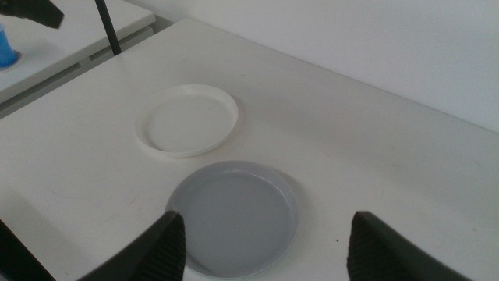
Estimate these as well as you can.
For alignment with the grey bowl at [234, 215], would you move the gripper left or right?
Left.
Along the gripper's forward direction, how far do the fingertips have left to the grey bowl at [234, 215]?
Approx. 32.8 cm.
